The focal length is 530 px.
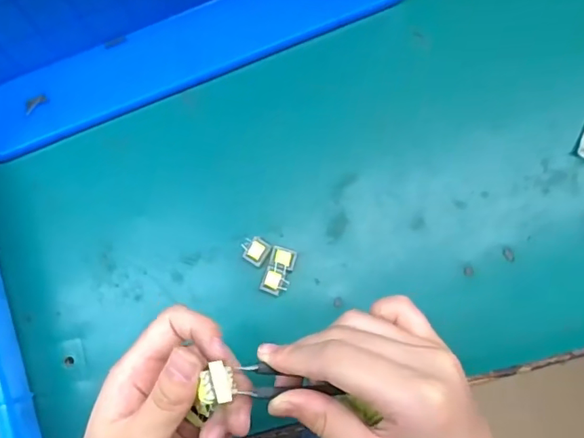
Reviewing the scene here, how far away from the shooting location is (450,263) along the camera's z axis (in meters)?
0.416

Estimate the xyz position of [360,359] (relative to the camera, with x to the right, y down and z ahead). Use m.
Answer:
(0.030, 0.061, 0.228)

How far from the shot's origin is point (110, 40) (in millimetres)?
433

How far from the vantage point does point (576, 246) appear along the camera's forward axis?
16.71 inches

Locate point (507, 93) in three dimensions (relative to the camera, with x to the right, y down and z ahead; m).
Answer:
(0.176, -0.102, 0.455)

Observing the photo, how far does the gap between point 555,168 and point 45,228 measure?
16.18 inches

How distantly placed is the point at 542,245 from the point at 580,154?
0.251 ft

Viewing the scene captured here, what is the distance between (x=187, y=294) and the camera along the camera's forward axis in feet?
1.341

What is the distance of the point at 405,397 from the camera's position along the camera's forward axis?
8.59 inches

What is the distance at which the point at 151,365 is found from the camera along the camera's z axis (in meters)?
0.263

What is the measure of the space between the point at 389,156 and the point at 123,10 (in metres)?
0.240

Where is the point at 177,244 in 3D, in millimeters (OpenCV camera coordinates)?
(-93, 21, 420)

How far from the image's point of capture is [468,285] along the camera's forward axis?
413 mm

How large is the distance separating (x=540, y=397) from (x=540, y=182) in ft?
3.842

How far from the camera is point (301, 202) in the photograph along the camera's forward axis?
42.8 cm

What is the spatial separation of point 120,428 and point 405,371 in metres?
0.139

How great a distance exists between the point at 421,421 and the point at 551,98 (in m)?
0.336

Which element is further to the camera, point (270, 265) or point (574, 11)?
point (574, 11)

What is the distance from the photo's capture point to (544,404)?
54.68 inches

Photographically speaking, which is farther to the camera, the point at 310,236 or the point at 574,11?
the point at 574,11
